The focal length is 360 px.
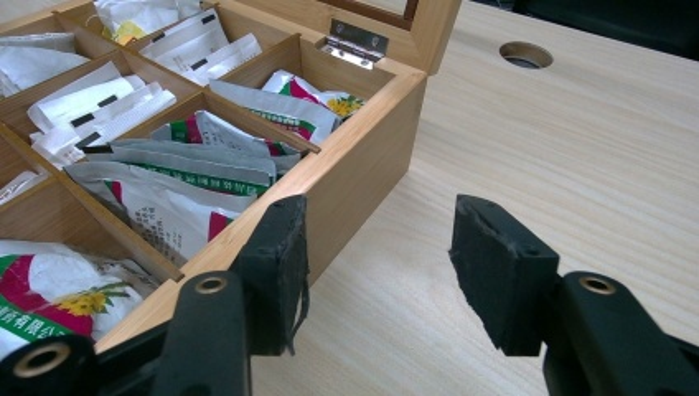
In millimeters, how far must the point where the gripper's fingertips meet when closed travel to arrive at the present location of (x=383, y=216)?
109

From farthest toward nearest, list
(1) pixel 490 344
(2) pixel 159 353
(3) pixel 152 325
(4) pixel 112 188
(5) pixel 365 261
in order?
(5) pixel 365 261
(1) pixel 490 344
(4) pixel 112 188
(3) pixel 152 325
(2) pixel 159 353

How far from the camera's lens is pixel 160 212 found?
0.143 meters

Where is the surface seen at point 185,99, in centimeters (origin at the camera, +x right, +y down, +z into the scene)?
(-7.6, -4.6, 16.7)

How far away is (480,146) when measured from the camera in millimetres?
263

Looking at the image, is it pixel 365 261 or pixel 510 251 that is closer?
pixel 510 251

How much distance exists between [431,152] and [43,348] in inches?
9.24

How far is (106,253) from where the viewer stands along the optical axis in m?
0.165

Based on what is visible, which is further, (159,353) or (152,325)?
(152,325)

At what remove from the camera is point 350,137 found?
15.3 cm

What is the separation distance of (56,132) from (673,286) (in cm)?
32.8

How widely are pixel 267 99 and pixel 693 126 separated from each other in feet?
1.084

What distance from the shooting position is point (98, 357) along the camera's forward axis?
0.198ft

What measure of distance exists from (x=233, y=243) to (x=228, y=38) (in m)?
0.177

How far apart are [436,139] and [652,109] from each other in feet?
0.625

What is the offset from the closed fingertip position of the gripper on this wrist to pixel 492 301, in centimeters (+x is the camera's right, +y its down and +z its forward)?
(2.3, 1.6, -3.3)

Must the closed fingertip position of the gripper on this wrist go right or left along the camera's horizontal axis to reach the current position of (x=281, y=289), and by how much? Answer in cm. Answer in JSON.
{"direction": "left", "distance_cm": 2.3}

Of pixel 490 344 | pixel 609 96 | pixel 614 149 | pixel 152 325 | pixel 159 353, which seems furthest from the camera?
pixel 609 96

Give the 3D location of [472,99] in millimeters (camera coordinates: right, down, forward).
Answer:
(103, -82, 298)

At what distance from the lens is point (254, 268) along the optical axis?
7.2cm

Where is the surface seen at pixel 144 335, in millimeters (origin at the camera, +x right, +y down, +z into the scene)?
(-37, 25, 64)

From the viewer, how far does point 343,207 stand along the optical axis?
17.5 cm

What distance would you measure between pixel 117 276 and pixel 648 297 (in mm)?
253

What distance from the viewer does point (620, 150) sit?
0.861 ft

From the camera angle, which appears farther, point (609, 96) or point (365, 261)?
point (609, 96)

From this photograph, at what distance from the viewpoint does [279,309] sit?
7.3 cm

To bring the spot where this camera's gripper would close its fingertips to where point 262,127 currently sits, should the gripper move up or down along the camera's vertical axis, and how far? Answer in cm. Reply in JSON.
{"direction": "up", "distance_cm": 3.7}
